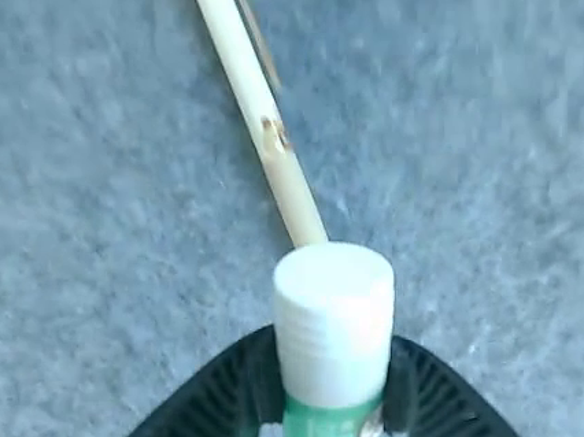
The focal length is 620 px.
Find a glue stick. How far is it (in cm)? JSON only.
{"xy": [332, 299], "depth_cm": 10.6}
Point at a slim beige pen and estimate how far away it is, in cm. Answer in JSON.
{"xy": [247, 80], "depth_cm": 18.6}
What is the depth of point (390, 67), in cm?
19.6
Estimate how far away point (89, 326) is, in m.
0.19
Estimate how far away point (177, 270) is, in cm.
19.5
